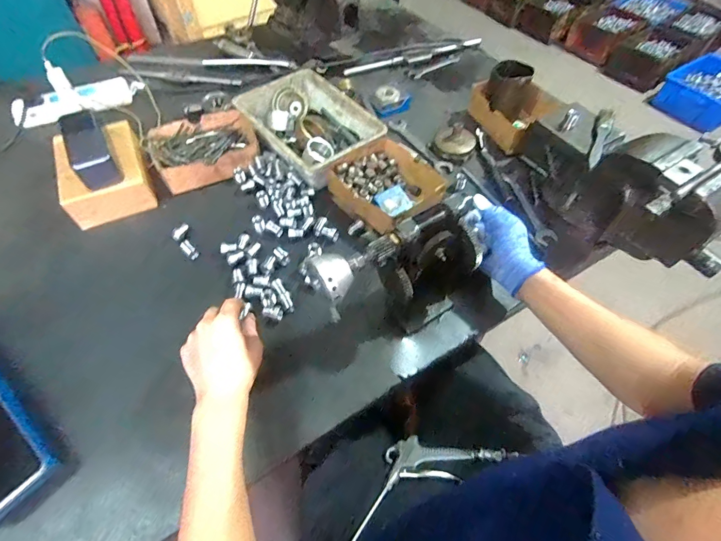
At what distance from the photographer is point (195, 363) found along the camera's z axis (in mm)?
395

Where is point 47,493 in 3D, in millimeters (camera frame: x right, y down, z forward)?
(-317, 225, 392)

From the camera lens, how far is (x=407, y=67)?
923 mm

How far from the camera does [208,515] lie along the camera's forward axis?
12.17 inches

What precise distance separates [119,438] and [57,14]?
7.187ft

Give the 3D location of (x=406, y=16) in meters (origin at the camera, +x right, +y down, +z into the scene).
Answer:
(0.134, -0.736, 1.120)

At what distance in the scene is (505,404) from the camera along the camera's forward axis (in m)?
0.601

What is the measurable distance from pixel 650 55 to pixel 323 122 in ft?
7.686

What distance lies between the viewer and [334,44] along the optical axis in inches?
38.64

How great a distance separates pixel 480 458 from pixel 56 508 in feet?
1.624

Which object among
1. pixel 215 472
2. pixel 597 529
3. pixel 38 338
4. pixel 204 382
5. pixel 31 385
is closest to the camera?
pixel 597 529

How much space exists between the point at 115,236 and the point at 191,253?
13.0 centimetres

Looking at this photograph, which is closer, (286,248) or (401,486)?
(401,486)

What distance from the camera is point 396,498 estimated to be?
19.98 inches

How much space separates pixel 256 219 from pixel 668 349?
1.839 feet

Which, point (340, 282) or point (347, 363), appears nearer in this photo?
point (340, 282)

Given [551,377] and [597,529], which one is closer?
[597,529]

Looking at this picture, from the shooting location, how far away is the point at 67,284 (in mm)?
555

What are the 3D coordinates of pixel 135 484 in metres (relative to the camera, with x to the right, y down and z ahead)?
(-0.241, 0.229, 0.414)

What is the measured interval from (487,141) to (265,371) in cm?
58.9

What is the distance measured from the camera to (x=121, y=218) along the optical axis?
63.0 cm

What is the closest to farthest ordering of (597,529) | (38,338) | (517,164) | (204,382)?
1. (597,529)
2. (204,382)
3. (38,338)
4. (517,164)

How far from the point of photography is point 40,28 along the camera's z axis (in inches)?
67.86
